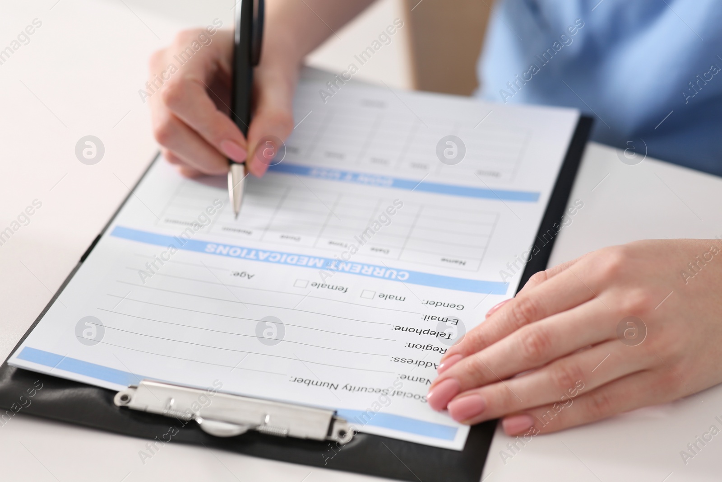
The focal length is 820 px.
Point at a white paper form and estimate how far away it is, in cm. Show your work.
Location: (317, 259)
Endpoints: (14, 363), (555, 177)
Size in pixels = √((555 - 14)² + (363 - 177)²) = 572 px
Actual size ≈ 27.5 cm
Depth = focal length · actual size / size in pixels = 820 · 27.5 / 572 = 39.4 cm
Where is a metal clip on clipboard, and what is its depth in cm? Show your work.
Location: (234, 413)
Endpoints: (115, 395), (352, 430)
Size in pixels = √((352 - 115)² + (430 - 395)²) = 240 px
Actual size ≈ 9.7 cm
Depth = focal length · actual size / size in pixels = 820 · 9.7 / 240 = 33.1 cm
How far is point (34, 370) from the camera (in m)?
0.354
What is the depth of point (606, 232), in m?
0.406
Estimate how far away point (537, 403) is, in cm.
33.2
